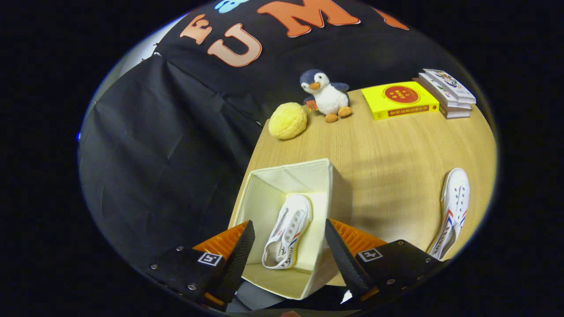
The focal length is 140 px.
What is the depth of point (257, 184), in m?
0.315
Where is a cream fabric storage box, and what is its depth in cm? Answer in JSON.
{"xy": [310, 178], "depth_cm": 27.5}
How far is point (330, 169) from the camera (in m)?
0.201
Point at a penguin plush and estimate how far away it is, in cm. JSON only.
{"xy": [328, 91], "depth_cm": 40.9}
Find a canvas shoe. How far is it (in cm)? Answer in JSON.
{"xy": [294, 216], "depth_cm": 30.7}
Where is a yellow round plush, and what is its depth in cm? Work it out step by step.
Location: (288, 119)
Opposite edges: (269, 121), (306, 121)
Size in the image = 306 - 269 = 37 px
Real size ≈ 13.5 cm
Depth = focal length · real size / size in the image = 140 · 13.5 / 37 = 51.1 cm
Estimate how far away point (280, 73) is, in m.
0.599
